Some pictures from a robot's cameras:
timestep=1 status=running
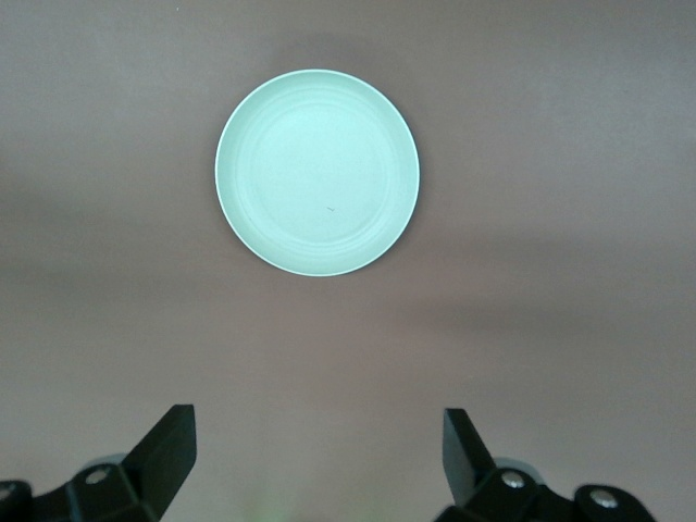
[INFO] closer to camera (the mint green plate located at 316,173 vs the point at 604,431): The mint green plate located at 316,173.
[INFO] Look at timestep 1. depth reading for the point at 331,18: 446 mm.
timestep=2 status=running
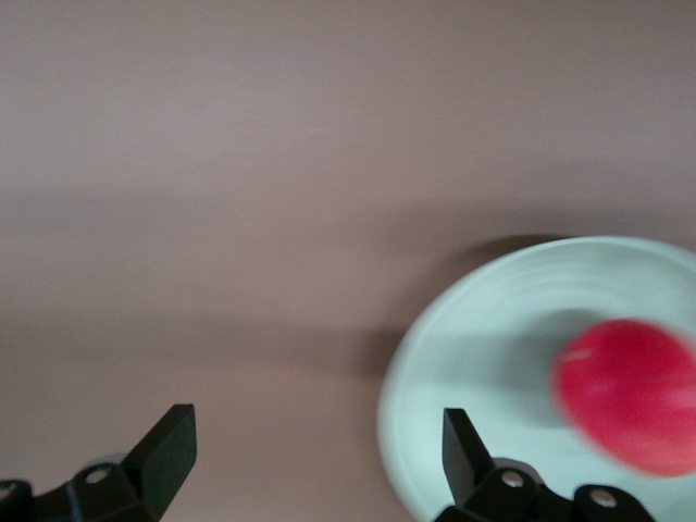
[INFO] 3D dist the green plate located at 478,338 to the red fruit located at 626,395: 83 mm.
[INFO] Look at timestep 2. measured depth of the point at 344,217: 266 mm.
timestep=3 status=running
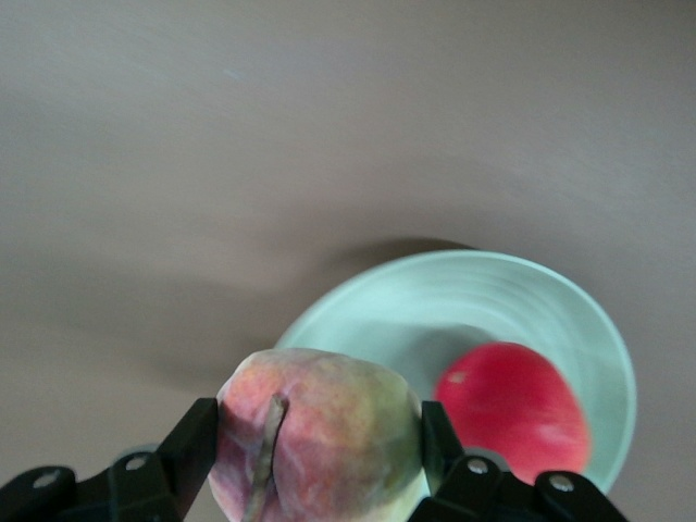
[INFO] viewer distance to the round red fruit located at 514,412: 200 mm.
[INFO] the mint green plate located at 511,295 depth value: 248 mm.
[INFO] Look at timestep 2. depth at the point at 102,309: 293 mm.
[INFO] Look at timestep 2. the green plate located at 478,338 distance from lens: 266 mm.
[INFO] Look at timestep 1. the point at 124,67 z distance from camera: 463 mm.
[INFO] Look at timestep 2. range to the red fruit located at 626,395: 206 mm.
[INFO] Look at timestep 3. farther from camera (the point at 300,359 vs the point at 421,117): The point at 421,117.
